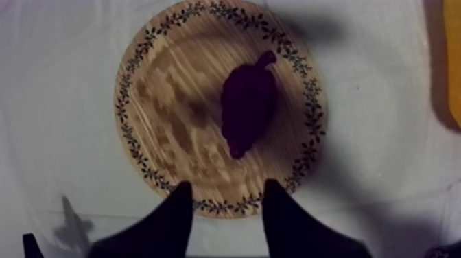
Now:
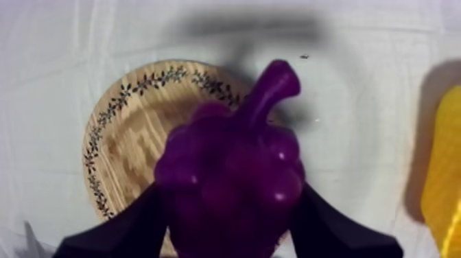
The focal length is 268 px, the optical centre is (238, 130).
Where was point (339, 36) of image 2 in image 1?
out of view
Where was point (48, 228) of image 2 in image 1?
[85, 196]
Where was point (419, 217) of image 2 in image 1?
[452, 124]
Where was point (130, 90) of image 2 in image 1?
[155, 33]
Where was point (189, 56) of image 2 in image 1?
out of view
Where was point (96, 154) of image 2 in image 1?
[127, 101]
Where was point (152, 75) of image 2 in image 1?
[173, 15]
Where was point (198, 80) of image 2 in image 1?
[215, 10]
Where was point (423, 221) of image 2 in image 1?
[457, 128]
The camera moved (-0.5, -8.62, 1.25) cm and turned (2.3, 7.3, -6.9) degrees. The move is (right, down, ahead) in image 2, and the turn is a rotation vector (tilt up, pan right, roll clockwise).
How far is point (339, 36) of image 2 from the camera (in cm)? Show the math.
In image 1: out of view, so can't triangulate
Depth ≈ 27.6 cm
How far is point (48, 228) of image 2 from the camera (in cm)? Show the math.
In image 1: (85, 196)
Lens distortion: too large to triangulate
Depth ≈ 40.3 cm
